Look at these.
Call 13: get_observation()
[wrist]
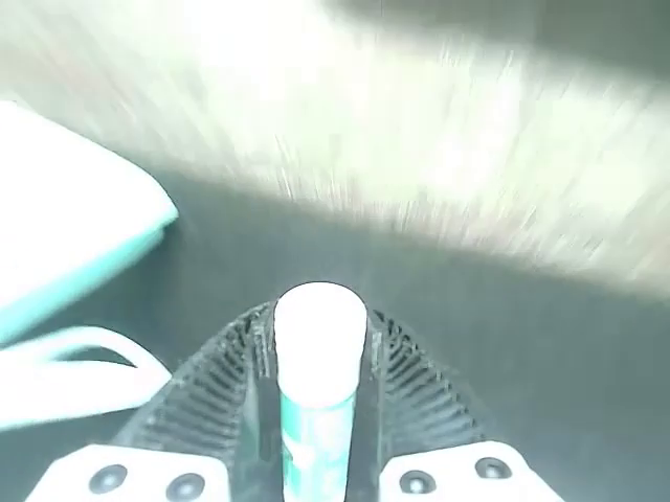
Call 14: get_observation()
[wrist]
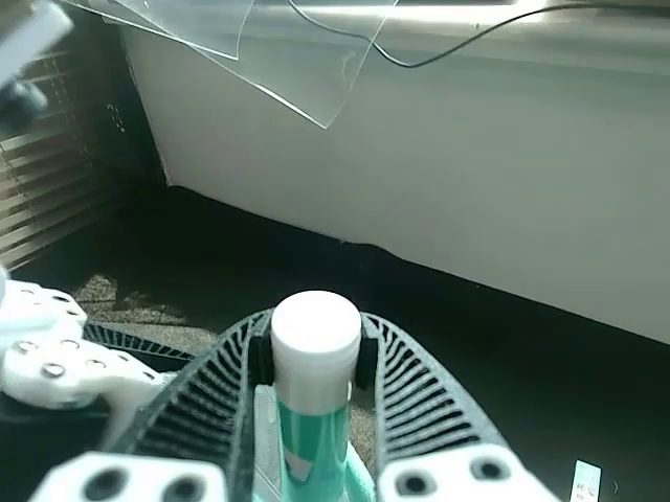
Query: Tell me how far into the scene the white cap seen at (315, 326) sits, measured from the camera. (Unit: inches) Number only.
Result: 5
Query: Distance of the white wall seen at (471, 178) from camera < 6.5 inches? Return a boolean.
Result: false
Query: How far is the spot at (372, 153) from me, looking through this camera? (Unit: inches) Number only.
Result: 17
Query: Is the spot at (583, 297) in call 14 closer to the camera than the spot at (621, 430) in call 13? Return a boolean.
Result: false
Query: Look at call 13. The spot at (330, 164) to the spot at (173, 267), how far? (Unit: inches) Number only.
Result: 4
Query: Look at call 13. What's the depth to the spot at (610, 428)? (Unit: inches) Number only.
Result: 10
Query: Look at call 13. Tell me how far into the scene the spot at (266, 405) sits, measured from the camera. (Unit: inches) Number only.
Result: 4
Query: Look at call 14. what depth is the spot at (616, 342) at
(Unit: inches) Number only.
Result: 17
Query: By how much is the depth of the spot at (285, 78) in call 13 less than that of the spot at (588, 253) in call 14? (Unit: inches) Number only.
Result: 6
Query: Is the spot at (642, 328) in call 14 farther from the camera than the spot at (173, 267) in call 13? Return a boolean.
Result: true
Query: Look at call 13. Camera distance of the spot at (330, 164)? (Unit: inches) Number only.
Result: 9
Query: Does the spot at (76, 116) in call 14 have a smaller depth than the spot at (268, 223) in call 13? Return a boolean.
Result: false
